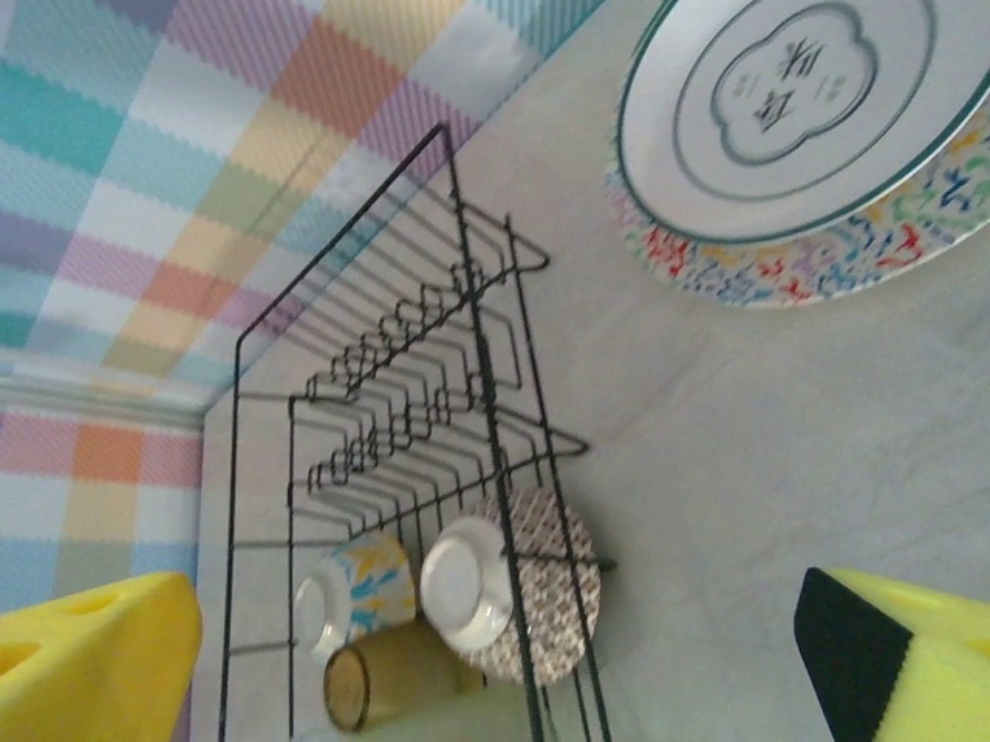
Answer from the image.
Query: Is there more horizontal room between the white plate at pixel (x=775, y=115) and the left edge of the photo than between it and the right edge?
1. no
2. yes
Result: 2.
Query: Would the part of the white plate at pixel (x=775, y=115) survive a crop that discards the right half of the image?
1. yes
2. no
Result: 2.
